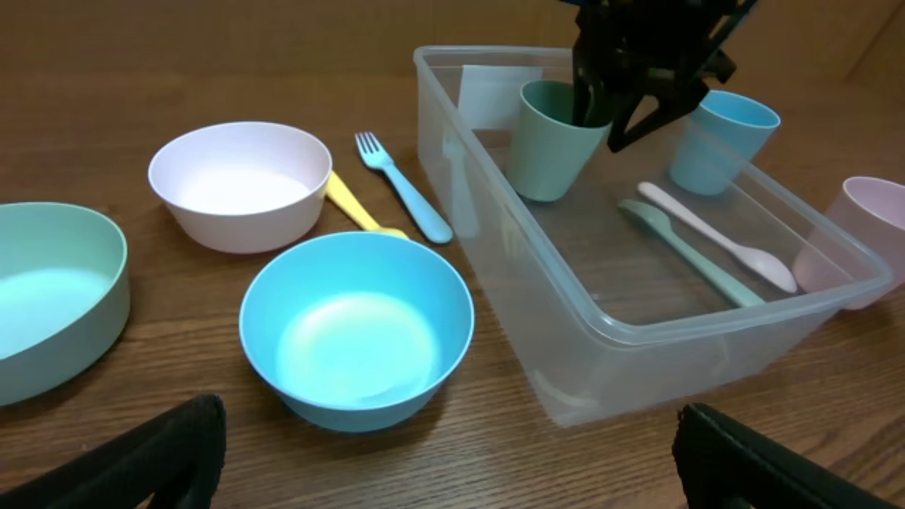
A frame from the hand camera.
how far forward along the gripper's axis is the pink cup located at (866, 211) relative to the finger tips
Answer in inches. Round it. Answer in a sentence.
The gripper's remaining advance to be level with the pink cup located at (866, 211) is 8 inches.

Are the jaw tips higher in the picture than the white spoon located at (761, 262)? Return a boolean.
False.

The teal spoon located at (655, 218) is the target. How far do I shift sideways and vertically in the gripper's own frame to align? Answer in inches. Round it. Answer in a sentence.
The sideways and vertical offset from the gripper's axis to the teal spoon located at (655, 218) is 7 inches to the right and 3 inches down.

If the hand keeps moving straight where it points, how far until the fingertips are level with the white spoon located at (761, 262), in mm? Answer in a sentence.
For the fingertips to be even with the white spoon located at (761, 262), the arm must advance 185 millimetres.

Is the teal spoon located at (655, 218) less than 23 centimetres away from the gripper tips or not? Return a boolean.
False

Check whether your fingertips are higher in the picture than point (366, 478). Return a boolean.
True.

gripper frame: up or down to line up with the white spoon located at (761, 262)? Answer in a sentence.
To aim directly at the white spoon located at (761, 262), the end effector must shift, in its own frame, down.

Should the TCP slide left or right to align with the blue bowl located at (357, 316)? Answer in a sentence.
To reach the blue bowl located at (357, 316), the hand has to go left.

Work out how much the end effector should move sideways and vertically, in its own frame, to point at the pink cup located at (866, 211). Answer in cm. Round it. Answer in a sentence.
The alignment correction needed for the pink cup located at (866, 211) in the gripper's own frame is 27 centimetres to the right and 3 centimetres down.

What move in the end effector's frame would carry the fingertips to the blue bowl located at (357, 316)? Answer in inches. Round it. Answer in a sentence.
Using the gripper's own axes, the move from the fingertips to the blue bowl located at (357, 316) is 2 inches to the left, 3 inches down and 7 inches forward.

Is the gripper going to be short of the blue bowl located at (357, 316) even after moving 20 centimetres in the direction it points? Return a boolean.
False

